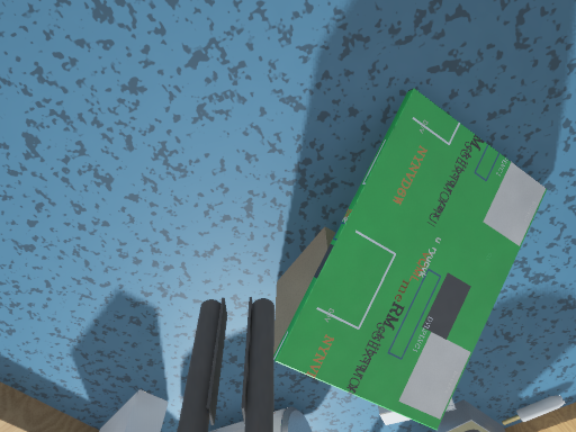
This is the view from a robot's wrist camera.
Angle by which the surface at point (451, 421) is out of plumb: 1°
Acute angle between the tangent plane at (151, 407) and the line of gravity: 0°
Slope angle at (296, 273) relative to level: 90°
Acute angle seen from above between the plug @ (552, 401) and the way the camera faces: 46°
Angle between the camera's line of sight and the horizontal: 57°
